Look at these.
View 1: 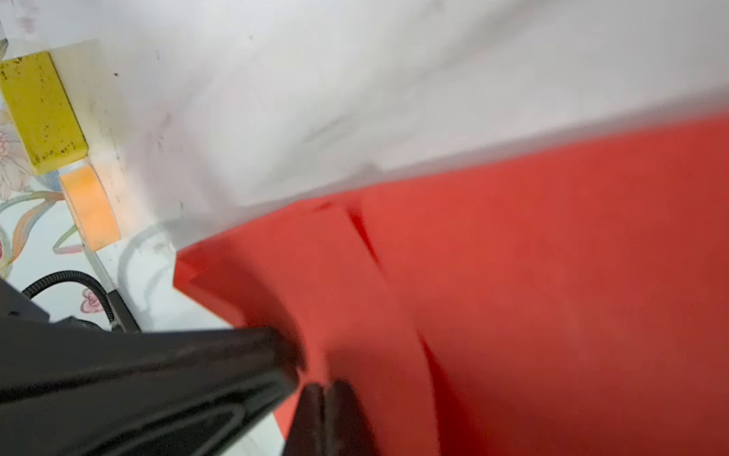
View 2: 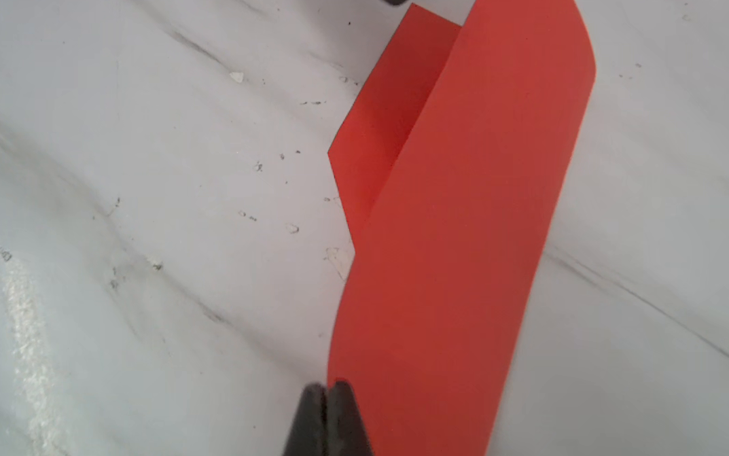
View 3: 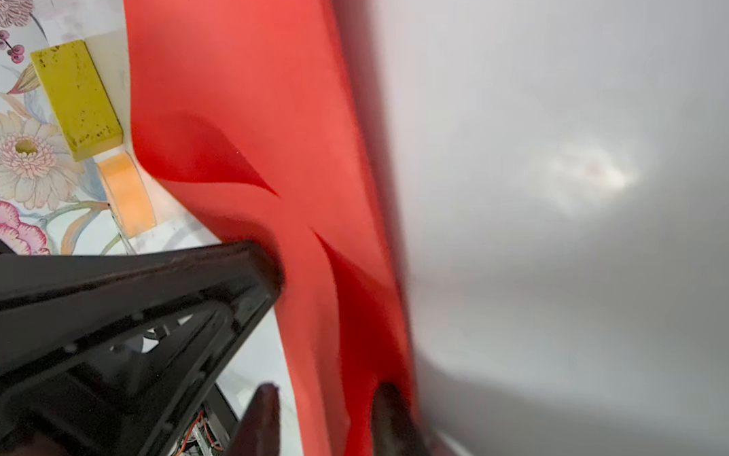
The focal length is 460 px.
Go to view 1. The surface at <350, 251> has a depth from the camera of 74 mm.
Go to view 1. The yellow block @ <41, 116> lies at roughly 238 mm from the camera.
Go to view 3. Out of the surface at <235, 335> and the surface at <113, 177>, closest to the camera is the surface at <235, 335>.
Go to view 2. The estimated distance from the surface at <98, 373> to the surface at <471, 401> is 130 mm.
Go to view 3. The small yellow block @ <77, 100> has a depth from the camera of 244 mm.
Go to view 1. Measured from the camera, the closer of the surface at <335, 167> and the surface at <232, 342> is the surface at <335, 167>.
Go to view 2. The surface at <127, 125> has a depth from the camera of 187 mm.
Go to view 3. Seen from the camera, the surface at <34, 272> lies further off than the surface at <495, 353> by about 48 mm.
